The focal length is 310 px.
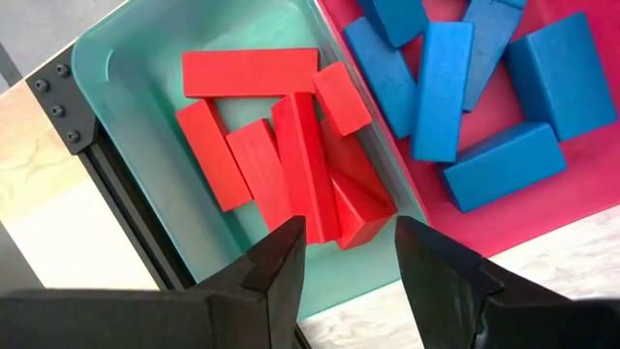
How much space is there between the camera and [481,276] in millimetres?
64

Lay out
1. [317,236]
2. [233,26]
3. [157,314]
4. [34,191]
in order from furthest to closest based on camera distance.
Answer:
[34,191]
[233,26]
[317,236]
[157,314]

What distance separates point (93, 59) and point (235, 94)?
79 millimetres

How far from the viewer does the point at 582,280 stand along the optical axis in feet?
0.694

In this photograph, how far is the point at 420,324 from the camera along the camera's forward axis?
3.32 inches

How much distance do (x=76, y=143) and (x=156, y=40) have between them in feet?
0.324

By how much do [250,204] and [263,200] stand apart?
0.022 m

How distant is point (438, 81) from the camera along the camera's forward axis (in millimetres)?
175

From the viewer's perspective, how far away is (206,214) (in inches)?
8.35

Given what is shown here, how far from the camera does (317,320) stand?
0.250 metres

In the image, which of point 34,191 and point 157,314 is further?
point 34,191

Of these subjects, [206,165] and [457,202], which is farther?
[206,165]

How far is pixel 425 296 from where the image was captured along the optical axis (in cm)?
8.0

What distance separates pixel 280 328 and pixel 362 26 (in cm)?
17.6

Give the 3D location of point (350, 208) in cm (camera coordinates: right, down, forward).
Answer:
(2.1, 1.8, 18.1)

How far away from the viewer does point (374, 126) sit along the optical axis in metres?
0.149

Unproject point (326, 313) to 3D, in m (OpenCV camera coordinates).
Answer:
(0.011, 0.107, 0.247)
